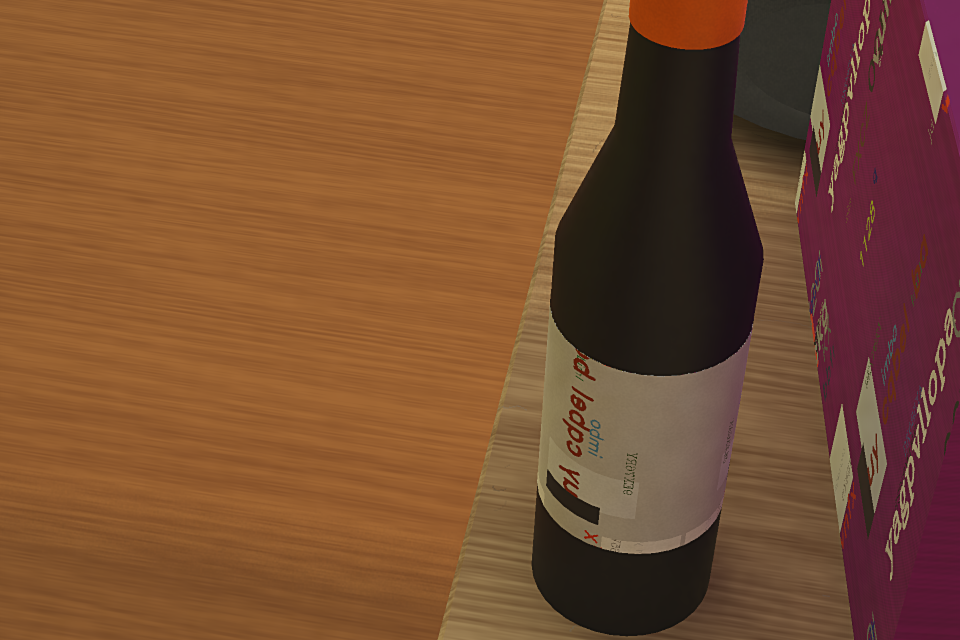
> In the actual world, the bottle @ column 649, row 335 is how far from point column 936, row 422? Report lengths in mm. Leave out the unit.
81
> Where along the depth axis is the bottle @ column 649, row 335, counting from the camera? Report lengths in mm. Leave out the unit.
510
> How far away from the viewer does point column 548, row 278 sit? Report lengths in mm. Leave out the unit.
730
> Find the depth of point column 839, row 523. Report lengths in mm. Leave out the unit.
632
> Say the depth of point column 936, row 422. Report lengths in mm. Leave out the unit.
498
